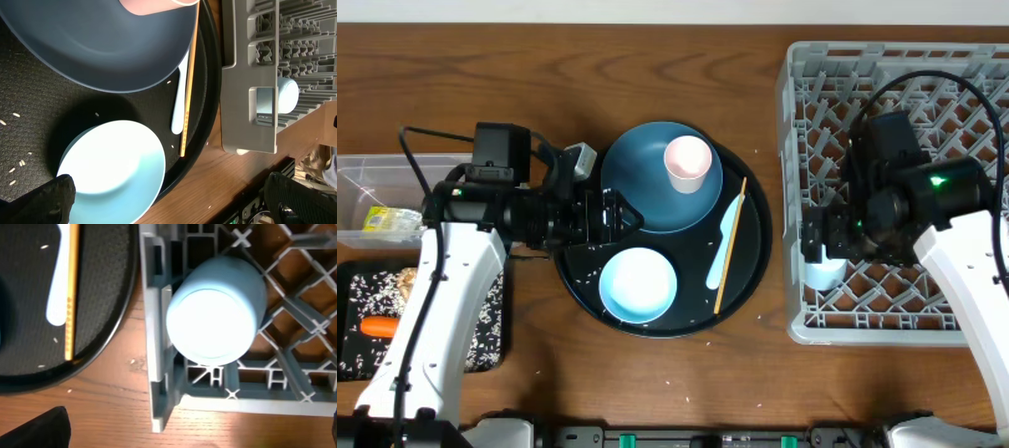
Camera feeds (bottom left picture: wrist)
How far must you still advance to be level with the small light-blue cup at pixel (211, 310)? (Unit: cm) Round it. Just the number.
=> 7
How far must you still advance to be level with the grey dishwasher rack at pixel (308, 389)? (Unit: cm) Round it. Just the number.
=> 8
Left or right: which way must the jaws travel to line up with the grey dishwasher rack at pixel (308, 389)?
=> right
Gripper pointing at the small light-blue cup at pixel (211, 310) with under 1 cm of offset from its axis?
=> no
